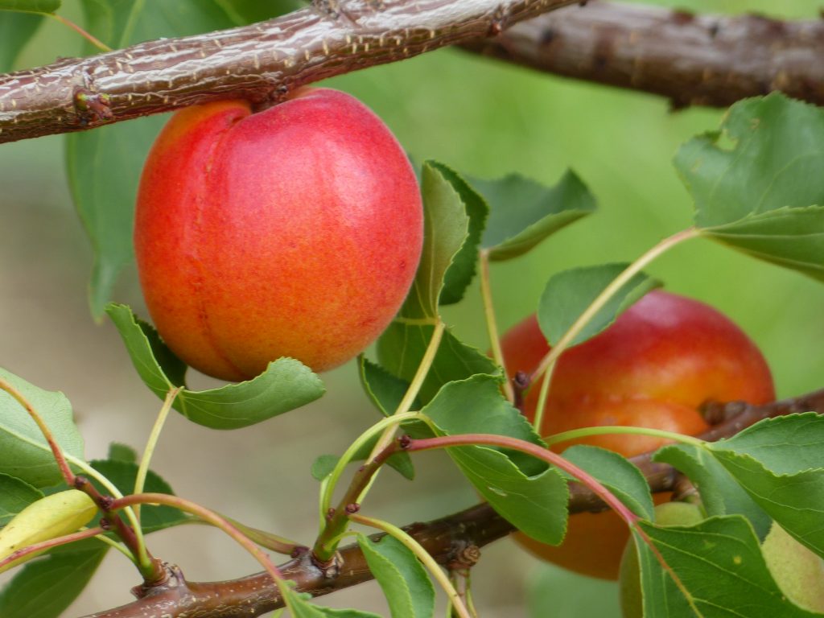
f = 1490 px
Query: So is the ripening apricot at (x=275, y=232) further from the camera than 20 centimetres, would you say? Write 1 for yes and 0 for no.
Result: 1
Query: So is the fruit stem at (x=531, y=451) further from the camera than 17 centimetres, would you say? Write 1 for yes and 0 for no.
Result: 1
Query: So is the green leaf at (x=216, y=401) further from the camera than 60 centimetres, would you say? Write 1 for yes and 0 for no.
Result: 0
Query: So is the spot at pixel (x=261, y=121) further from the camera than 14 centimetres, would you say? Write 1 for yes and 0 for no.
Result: 1
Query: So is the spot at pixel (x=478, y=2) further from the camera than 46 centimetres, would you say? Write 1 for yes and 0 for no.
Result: 0
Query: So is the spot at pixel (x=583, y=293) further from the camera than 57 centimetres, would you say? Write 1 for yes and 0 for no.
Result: 0
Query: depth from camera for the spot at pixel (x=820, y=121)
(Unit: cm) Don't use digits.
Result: thirty centimetres
